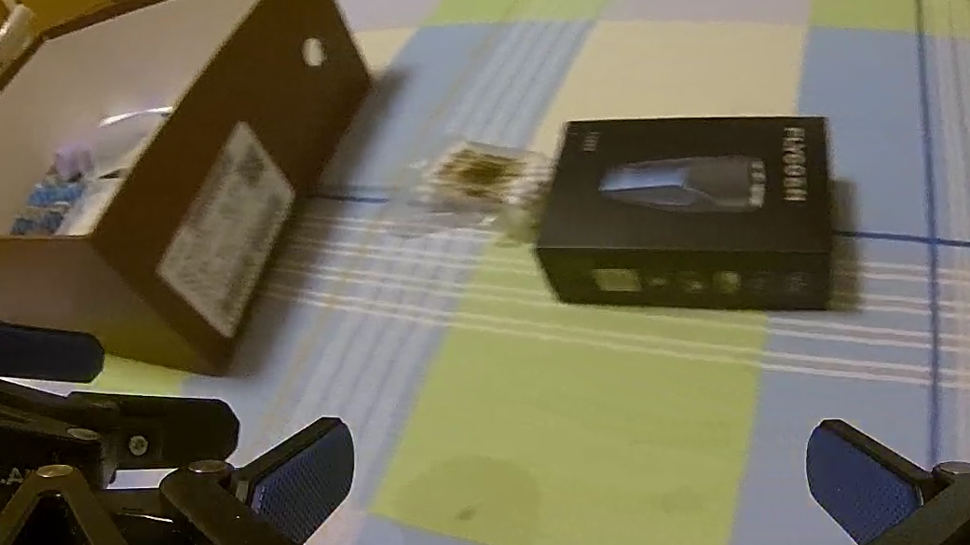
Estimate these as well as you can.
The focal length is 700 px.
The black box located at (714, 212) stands 44 mm high.
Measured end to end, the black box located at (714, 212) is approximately 121 mm.
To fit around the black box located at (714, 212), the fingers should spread 85 mm.
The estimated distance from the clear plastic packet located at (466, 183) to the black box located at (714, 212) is 134 mm.
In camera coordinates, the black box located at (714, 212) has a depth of 282 mm.
